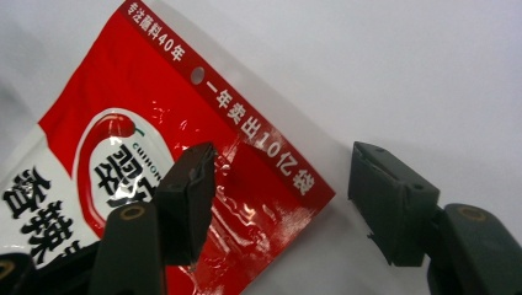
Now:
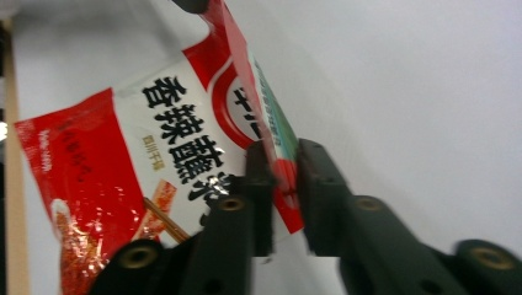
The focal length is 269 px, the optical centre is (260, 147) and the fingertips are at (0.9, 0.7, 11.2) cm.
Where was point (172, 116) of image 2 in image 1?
[40, 222]
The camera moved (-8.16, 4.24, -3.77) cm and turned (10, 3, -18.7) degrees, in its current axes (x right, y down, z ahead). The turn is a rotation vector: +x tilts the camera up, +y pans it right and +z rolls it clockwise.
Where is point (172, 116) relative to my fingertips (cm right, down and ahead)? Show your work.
Same point in image 1: (40, 222)
Lens distortion: small
With the camera's turn undone = (40, 222) rotated by (-10, -3, 18.7) degrees = (-17, 193)
Shift in x = -17 − 172 = -189 px
Pixels from centre = -17 − 260 = -277 px
Depth = (focal length × move right − pixels from centre × move ahead) ÷ shift = (269 × (-8.16) − (-277) × (-3.77)) ÷ (-189) = (-2195.04 − 1044.29) ÷ (-189) = -3239.33 ÷ (-189) = 17.1 cm
Right of the camera = (x − centre x) × depth ÷ focal length = (172 − 260) × 17.1 ÷ 269 = -5.6 cm
Down from the camera = (y − centre y) × depth ÷ focal length = (116 − 147) × 17.1 ÷ 269 = -2.0 cm
From the fingertips = (right, down, depth) − fingertips = (-5.6, -2.0, 17.1) − (0.9, 0.7, 11.2) = (-6.5, -2.7, 5.9) cm
If I closed now, would that point be between the fingertips? no
